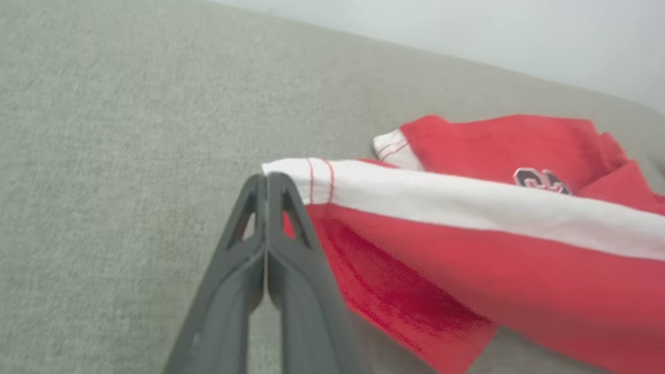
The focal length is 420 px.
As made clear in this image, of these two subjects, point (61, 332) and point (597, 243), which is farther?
point (597, 243)

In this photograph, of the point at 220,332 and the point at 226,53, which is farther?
the point at 226,53

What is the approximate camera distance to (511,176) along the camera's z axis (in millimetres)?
256

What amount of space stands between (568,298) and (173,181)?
6.46 inches

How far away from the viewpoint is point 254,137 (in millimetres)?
225

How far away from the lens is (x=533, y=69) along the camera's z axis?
0.700 m

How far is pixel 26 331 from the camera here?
12.5cm

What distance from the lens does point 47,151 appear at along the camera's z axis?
16.6cm

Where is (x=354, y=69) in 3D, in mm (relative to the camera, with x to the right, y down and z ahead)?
(17, -94, 331)

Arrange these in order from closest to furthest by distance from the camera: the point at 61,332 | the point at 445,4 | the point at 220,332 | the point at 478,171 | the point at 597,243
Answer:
the point at 220,332, the point at 61,332, the point at 597,243, the point at 478,171, the point at 445,4

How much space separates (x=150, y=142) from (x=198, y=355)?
6.21 inches

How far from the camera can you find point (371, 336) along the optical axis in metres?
0.182

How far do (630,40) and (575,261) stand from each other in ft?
2.336

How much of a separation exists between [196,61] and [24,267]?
0.539 ft

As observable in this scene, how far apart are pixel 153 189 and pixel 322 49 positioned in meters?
0.211

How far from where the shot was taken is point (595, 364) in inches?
8.82

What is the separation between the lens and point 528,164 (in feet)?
0.877

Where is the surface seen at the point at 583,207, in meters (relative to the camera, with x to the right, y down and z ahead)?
(0.084, 0.007, 0.153)

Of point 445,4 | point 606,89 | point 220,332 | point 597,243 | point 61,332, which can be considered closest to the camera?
point 220,332

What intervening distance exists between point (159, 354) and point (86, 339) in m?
0.026

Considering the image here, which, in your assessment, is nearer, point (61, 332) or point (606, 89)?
point (61, 332)

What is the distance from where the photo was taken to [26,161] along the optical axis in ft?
0.522

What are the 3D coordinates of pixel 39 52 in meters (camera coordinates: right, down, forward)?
(-0.163, -0.076, 0.203)
